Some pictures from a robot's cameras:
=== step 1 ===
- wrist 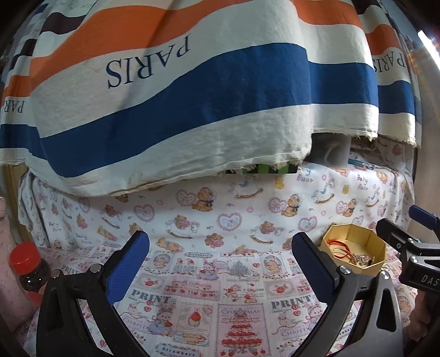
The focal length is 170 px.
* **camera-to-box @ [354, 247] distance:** 8.9 inches.
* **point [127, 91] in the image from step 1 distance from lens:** 6.5 inches.
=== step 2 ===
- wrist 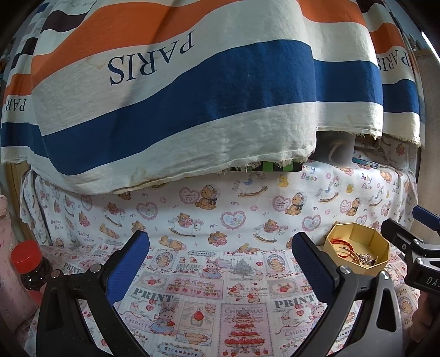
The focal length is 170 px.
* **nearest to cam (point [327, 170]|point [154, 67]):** Point [154, 67].
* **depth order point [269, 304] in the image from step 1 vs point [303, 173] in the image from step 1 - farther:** Point [303, 173] in the image from step 1.
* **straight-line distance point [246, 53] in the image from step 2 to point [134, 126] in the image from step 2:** 5.7 inches.
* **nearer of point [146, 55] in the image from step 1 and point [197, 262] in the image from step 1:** Point [146, 55] in the image from step 1.
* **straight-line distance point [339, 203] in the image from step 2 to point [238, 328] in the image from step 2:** 9.7 inches.
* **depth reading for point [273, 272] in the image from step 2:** 8.3 inches.
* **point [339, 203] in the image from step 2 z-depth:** 9.3 inches.
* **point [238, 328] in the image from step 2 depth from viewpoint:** 5.1 inches.
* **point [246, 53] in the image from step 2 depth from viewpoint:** 4.5 inches.
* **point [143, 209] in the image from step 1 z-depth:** 9.6 inches.
